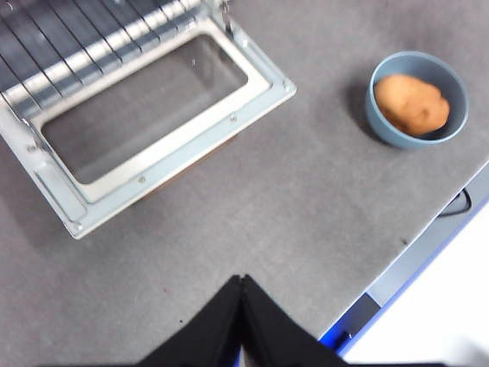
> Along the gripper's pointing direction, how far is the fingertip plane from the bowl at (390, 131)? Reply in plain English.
About 13.7 inches, forward only.
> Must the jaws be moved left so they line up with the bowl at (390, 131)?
no
